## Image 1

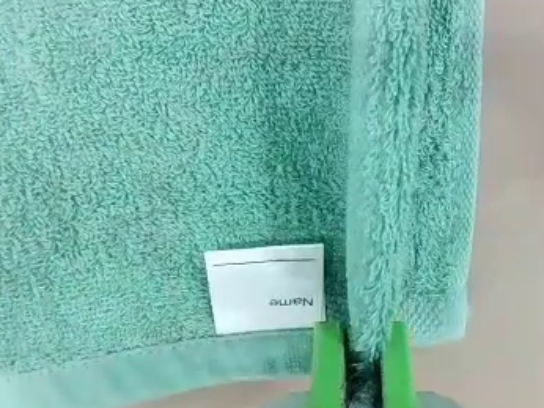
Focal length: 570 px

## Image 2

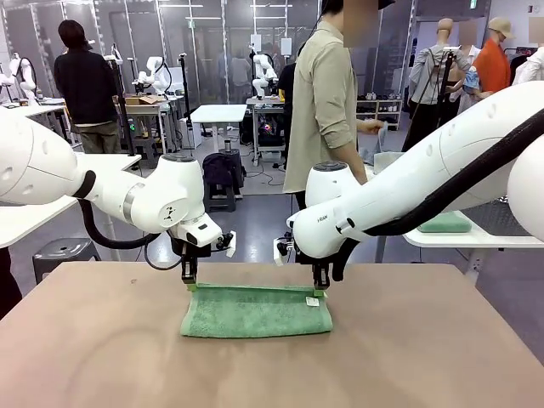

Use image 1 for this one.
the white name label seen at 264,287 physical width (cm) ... 3.1
